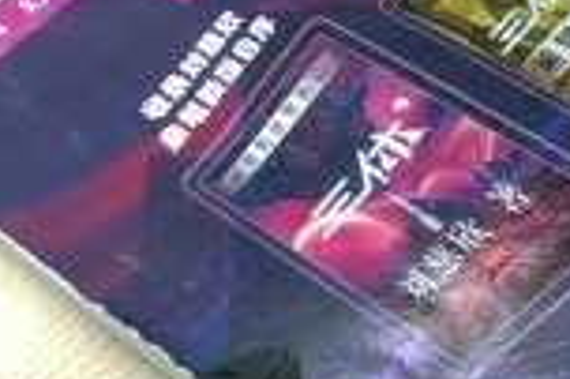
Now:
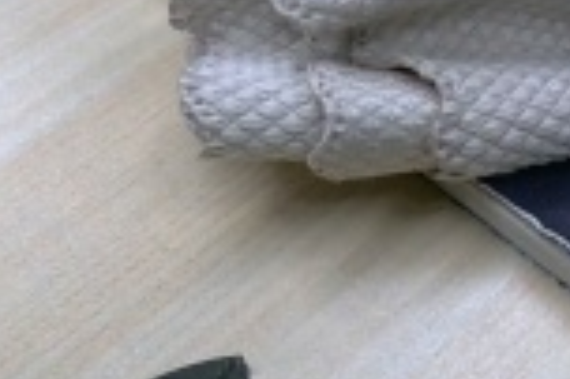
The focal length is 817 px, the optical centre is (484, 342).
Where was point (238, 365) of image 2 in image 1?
on the gripper
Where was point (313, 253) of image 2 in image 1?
out of view
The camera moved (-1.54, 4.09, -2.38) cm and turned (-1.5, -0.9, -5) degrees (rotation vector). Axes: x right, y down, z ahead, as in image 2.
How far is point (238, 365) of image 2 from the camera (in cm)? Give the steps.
Match in image 1: it moves with the camera, so can't triangulate
Estimated depth ≈ 8.8 cm
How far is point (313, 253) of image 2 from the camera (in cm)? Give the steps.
Match in image 1: out of view, so can't triangulate
Estimated depth ≈ 13.3 cm
